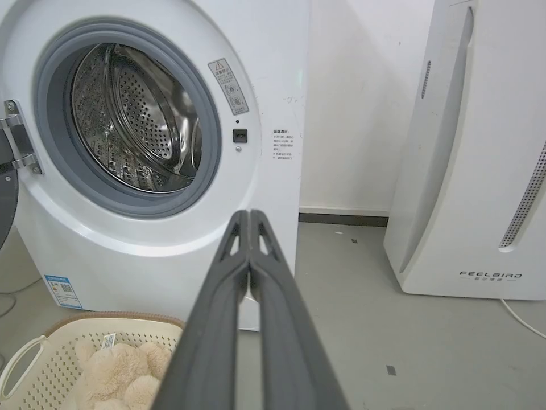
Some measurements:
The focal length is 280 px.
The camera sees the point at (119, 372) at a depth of 45.4 cm.
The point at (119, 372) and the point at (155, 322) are 10.0 cm apart.
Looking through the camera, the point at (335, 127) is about 90.6 cm away.
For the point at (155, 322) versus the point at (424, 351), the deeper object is the point at (424, 351).
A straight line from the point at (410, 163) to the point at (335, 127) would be 26.5 cm long.
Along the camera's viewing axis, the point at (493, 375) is 59.8 cm out.
